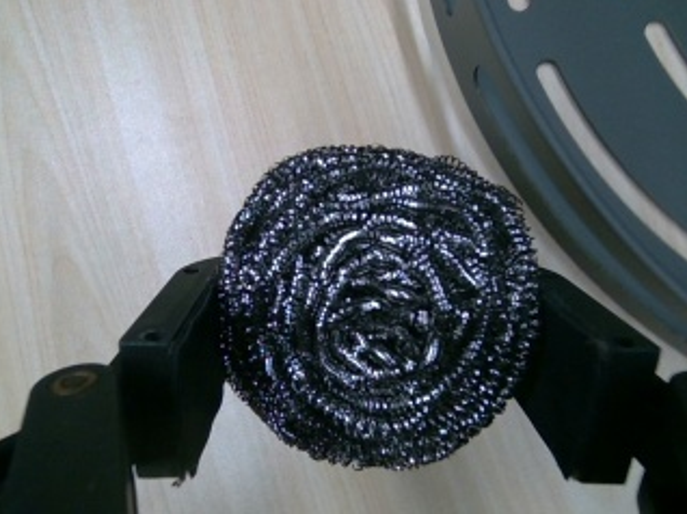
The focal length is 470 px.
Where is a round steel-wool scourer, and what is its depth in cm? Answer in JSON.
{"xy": [379, 275], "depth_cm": 6.3}
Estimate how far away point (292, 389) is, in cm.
6.6
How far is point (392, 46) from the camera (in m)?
0.175
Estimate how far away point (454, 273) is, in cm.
6.3
